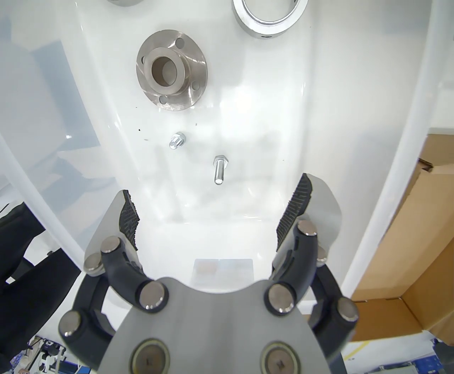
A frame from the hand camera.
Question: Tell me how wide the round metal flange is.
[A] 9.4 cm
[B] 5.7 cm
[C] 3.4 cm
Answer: [B]

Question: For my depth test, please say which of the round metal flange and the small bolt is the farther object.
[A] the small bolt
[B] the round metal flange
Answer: [A]

